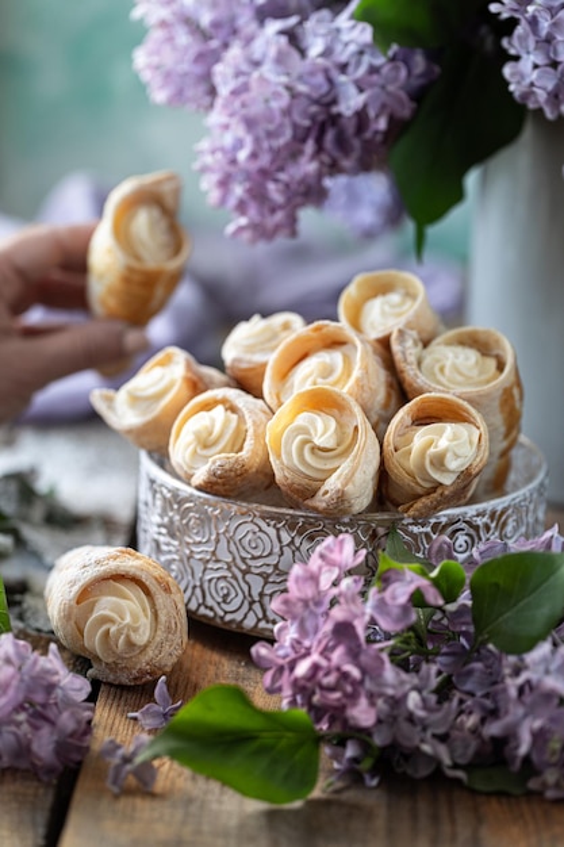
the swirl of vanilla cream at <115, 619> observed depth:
26.0 in
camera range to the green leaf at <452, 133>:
32.4 in
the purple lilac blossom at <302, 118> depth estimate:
31.2 in
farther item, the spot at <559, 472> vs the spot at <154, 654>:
the spot at <559, 472>
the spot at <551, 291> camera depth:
33.0 in
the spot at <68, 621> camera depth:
26.3 in
